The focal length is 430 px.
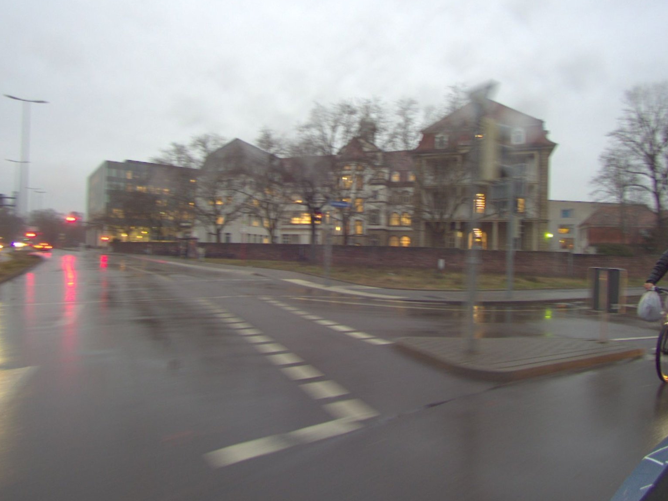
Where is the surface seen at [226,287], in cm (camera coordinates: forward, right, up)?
(1520, -385, -128)

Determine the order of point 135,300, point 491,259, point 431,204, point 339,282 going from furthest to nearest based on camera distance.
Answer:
1. point 431,204
2. point 491,259
3. point 339,282
4. point 135,300

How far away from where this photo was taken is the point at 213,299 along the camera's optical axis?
1199cm

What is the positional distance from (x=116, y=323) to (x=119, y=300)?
12.4ft

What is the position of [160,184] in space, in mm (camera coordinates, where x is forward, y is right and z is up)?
(65579, -26977, 9858)

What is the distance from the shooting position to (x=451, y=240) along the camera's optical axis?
56587mm

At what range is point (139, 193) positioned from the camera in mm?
64030

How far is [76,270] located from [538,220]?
48961mm

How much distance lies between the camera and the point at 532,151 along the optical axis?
54.7m

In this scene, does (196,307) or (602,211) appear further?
(602,211)

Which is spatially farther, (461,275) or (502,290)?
(461,275)

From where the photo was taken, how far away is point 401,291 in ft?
56.3

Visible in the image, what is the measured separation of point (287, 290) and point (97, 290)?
612 centimetres

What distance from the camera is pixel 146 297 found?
12132 millimetres

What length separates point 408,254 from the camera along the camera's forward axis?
158ft

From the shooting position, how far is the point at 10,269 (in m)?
21.4

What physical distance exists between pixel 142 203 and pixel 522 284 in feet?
184

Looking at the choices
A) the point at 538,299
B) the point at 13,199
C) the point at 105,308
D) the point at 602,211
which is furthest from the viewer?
the point at 602,211

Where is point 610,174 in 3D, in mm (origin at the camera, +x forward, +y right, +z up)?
(67653, 41770, 11050)

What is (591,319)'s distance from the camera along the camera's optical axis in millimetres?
11615

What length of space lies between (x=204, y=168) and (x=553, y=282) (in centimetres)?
5305

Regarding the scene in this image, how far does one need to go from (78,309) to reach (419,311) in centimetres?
844

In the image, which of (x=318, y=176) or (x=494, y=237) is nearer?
(x=318, y=176)
